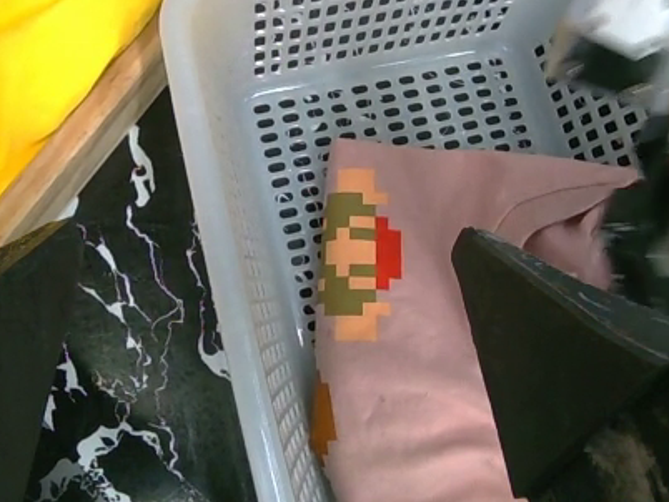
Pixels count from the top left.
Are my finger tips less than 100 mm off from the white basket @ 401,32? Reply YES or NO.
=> NO.
